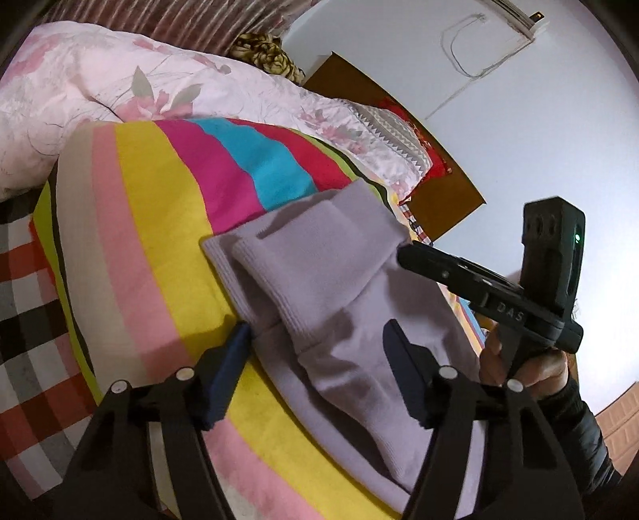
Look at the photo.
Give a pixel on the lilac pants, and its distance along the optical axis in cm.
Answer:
[342, 304], 12.4 centimeters
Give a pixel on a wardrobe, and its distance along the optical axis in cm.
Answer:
not visible
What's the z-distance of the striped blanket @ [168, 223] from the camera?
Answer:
11.0 centimeters
